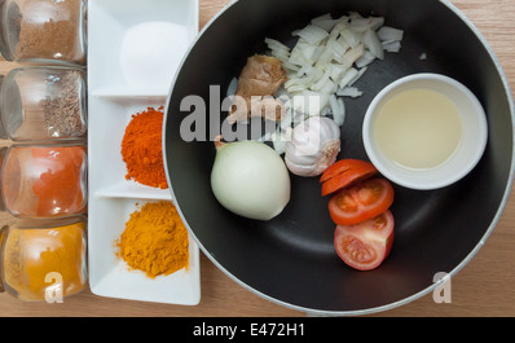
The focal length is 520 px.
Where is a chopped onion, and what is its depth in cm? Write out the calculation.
Position in the image: (330, 64)
Edges: (273, 135), (382, 17)
Span in the image = √((382 − 273)² + (135 − 17)²) = 161 px
True span ≈ 12.8 cm
Distance from the camera = focal length × true span ÷ span in the image = 520 × 12.8 ÷ 161 = 41.3 cm
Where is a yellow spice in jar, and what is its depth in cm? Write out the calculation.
Position in the image: (44, 260)
Edges: (4, 272), (84, 247)
Span in the image = √((84 − 4)² + (272 − 247)²) = 84 px
True span ≈ 6.8 cm
Distance from the camera = focal length × true span ÷ span in the image = 520 × 6.8 ÷ 84 = 42.1 cm
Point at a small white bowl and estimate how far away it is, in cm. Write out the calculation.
Position in the image: (456, 158)
Edges: (368, 153), (485, 117)
Span in the image = √((485 − 368)² + (153 − 117)²) = 122 px
True span ≈ 8.9 cm
Distance from the camera = focal length × true span ÷ span in the image = 520 × 8.9 ÷ 122 = 37.9 cm
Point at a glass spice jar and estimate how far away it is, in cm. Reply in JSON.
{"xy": [34, 104], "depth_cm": 42.7}
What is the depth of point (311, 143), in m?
0.400
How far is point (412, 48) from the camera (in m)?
0.414
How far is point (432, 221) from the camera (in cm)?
41.2
